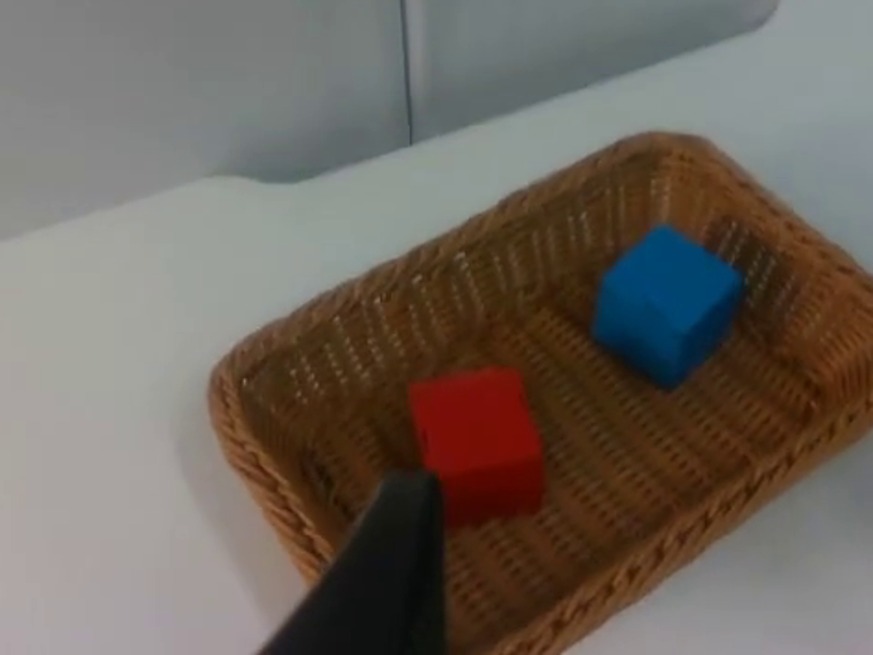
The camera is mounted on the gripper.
Quick one: is the red cube under 2 centimetres wide? Return a boolean.
False
From the camera, how far is the basket, in centimeters?
Around 53.7 centimetres
Camera distance of the red cube, in centimeters?
Around 48.6 centimetres
